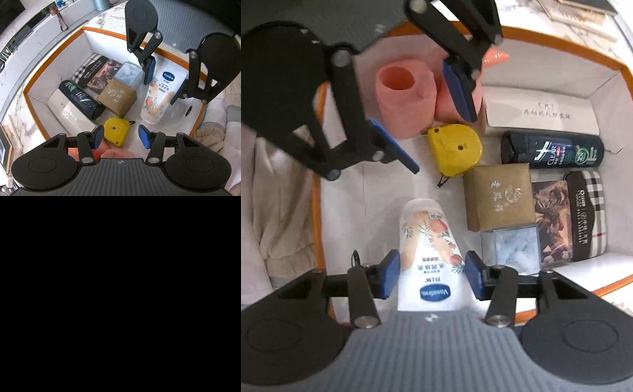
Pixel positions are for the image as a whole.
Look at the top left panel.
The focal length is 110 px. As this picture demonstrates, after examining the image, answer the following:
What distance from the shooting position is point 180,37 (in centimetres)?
8.0

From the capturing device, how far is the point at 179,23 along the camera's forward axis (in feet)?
0.223

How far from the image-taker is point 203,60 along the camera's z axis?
0.082m

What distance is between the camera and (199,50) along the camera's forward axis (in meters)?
0.080

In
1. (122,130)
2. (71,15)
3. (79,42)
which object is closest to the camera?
(122,130)

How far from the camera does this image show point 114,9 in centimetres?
37.1

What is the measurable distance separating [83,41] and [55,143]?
22.1 cm

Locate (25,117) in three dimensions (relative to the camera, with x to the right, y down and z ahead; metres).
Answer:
(-0.318, 0.052, 0.268)

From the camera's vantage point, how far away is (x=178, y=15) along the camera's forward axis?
6.2cm

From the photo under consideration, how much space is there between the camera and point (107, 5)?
1.225 m

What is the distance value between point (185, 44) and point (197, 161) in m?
0.097

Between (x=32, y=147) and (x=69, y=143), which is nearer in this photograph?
(x=69, y=143)

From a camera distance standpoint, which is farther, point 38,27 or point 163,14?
point 38,27

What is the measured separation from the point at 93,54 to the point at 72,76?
0.076 metres

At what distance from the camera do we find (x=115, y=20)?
0.317 meters

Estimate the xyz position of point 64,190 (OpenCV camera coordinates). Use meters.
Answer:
(-0.026, 0.041, 0.034)

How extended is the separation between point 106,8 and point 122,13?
55.14 inches

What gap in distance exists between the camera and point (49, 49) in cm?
117.0

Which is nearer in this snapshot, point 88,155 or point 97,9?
point 88,155

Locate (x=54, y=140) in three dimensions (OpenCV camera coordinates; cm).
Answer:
(-5.7, 3.3, 7.9)

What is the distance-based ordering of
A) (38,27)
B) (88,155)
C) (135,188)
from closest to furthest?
(135,188), (88,155), (38,27)

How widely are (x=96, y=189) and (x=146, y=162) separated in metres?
0.035
